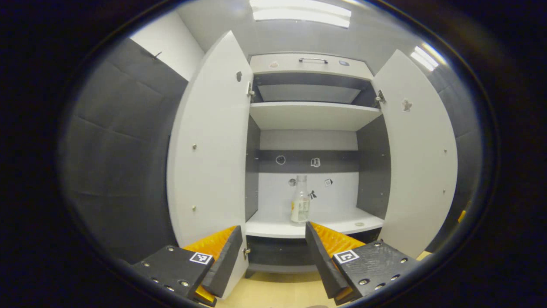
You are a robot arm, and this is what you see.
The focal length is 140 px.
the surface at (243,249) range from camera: 321 mm
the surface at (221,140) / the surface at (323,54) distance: 584 mm
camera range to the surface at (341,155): 648 mm
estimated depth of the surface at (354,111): 421 mm
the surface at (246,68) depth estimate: 363 mm
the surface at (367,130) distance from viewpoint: 527 mm
